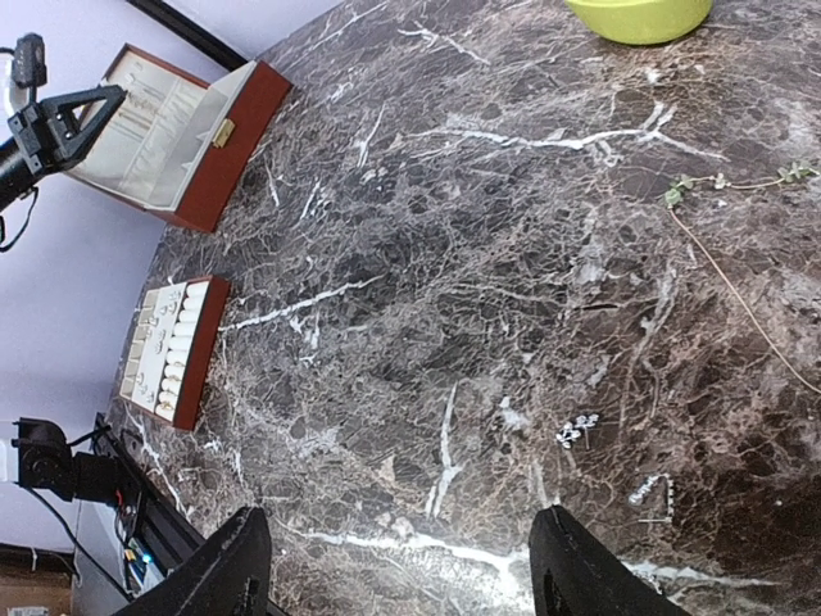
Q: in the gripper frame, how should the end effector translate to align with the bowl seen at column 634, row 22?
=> Right: 13.2 centimetres and up: 15.2 centimetres
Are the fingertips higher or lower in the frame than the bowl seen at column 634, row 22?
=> Lower
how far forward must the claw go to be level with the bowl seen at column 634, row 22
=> 17.7 centimetres
